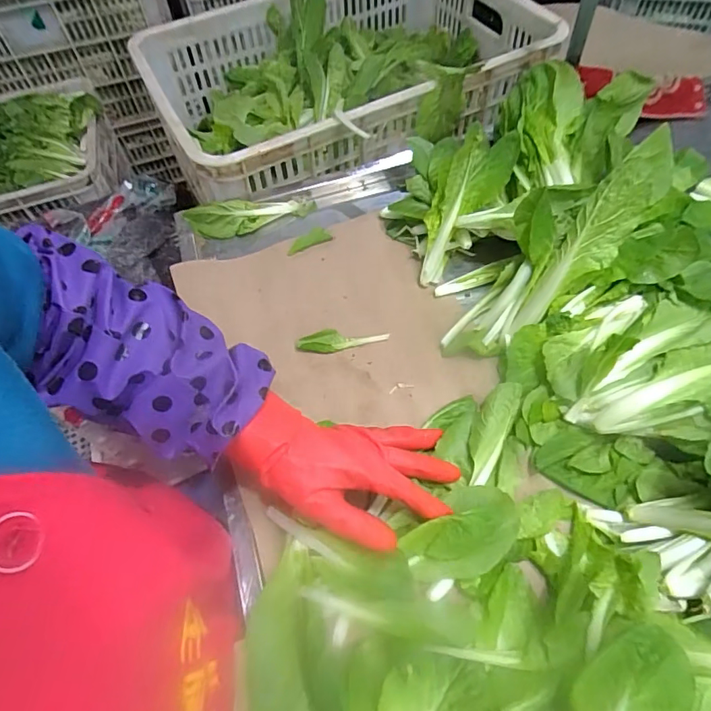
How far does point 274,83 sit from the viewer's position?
2.546ft

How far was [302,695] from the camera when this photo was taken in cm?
35.0

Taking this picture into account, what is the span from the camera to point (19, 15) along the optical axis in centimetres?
96.7

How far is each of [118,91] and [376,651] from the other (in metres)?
1.30

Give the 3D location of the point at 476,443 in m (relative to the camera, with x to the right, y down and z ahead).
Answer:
(0.109, 0.079, 0.451)

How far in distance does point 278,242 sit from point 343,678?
0.46 metres

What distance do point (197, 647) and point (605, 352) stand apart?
41.1 centimetres

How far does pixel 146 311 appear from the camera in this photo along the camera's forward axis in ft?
1.15

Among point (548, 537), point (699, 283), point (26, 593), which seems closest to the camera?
point (26, 593)

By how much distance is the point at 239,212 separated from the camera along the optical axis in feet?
2.01

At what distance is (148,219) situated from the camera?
2.746 ft

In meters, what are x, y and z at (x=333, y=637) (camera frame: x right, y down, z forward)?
(-0.017, 0.210, 0.375)

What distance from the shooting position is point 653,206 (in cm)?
52.5

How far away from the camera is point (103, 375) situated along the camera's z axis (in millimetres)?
330

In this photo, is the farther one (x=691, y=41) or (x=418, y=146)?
(x=691, y=41)

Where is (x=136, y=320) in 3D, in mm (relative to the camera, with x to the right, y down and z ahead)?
(-156, -26, 349)

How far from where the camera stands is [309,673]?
35.9cm

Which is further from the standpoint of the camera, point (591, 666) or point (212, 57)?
point (212, 57)

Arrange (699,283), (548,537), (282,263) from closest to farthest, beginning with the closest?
(548,537)
(699,283)
(282,263)

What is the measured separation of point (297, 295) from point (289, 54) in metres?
0.51

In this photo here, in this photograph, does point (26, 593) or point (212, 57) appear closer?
point (26, 593)

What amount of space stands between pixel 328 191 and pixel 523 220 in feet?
0.90

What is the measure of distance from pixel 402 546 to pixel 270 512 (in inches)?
4.37
